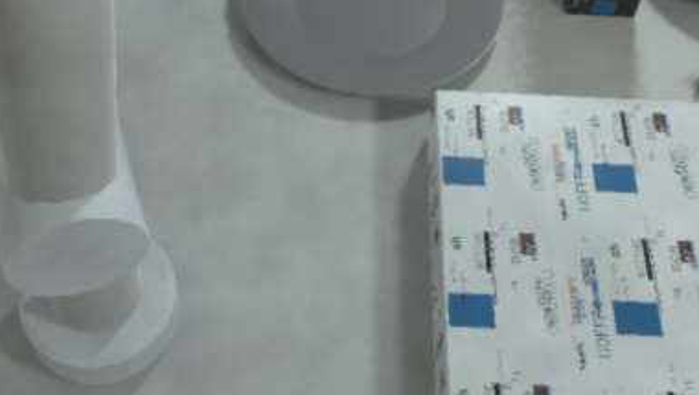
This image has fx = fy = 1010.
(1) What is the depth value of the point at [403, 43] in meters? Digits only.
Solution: 0.791
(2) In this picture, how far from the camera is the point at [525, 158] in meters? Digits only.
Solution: 0.676
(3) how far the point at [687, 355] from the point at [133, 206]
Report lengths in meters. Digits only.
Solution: 0.334
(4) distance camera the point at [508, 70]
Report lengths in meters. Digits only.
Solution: 0.787
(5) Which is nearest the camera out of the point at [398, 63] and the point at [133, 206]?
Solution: point at [133, 206]
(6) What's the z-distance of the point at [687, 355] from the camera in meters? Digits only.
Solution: 0.610
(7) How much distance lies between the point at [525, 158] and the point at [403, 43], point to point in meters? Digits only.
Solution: 0.167
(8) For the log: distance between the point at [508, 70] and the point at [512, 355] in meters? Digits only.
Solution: 0.266
